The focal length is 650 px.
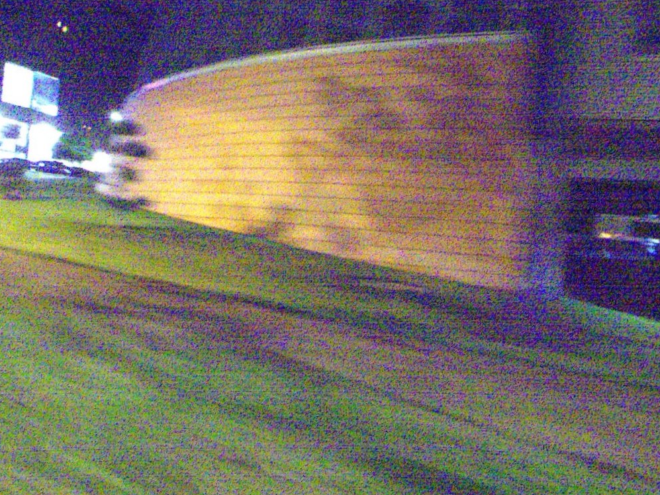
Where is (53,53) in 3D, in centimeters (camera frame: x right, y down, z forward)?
(-2084, -1405, 4686)

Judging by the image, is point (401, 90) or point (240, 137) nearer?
point (401, 90)

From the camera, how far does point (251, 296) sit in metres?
9.36

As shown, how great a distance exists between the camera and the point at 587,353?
814 centimetres

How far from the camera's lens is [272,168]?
594 inches

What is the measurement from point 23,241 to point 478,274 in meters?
8.62

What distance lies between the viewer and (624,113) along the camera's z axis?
15535 millimetres

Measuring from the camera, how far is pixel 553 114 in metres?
8.06

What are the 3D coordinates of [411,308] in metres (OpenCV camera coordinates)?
(1.13, 0.81, 9.44)

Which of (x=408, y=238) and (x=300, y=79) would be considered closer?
(x=408, y=238)

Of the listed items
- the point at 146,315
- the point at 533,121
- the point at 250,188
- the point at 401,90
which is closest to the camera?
the point at 146,315

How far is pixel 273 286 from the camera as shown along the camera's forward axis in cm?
1009

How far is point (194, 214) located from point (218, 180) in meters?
1.05

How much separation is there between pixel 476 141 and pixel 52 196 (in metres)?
12.2

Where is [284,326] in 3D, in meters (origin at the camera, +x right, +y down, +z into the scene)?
(-0.55, 0.89, 7.68)

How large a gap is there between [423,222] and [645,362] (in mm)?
5760

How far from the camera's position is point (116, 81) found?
178ft

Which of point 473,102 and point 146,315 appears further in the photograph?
point 473,102

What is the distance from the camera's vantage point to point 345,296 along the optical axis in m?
9.73

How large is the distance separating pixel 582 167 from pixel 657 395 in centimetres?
2285

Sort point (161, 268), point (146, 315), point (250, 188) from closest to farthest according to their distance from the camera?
point (146, 315) < point (161, 268) < point (250, 188)

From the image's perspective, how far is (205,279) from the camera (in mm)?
10361

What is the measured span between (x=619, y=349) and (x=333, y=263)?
5335 mm
